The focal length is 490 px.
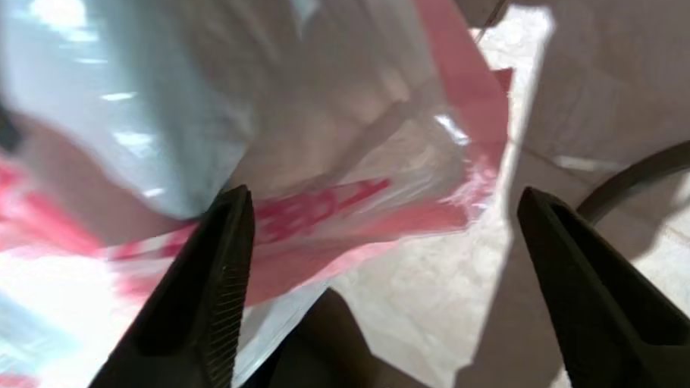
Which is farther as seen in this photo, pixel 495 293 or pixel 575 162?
pixel 495 293

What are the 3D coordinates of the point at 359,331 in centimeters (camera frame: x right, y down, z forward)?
(1.7, 16.2, 56.8)

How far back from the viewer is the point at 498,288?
46.0 cm

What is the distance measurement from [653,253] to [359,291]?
0.913 feet

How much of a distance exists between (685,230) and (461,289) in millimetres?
194

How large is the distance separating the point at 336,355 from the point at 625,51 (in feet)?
1.504

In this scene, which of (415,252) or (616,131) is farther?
(415,252)

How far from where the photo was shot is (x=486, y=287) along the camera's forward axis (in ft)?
1.521

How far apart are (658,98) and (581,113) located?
47 mm

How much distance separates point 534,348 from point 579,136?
0.248 metres

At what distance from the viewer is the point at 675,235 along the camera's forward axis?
369mm

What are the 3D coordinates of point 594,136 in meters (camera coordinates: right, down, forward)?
(0.176, -0.041, 0.345)

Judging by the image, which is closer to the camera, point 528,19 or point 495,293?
point 528,19

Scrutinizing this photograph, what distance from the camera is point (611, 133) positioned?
341 mm

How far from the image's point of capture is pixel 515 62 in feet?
1.089

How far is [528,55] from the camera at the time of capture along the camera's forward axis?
32.7 centimetres

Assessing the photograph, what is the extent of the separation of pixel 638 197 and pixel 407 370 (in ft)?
1.117

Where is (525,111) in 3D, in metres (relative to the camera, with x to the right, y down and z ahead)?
(0.128, -0.059, 0.350)

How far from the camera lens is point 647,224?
1.214 ft

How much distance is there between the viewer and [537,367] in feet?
1.667

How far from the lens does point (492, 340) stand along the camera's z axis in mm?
503
